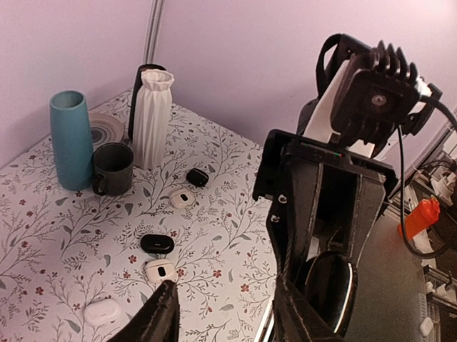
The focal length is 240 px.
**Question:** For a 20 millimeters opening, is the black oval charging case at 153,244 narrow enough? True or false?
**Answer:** false

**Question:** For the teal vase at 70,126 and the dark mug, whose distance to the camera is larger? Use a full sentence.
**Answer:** Comparing how far the teal vase at 70,126 and the dark mug are from the camera, the farther is the dark mug.

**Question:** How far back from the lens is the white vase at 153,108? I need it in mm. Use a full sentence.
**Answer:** The camera sees the white vase at 153,108 at a depth of 476 millimeters.

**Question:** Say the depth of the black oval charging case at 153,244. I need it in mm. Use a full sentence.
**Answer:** The estimated depth of the black oval charging case at 153,244 from the camera is 439 millimeters.

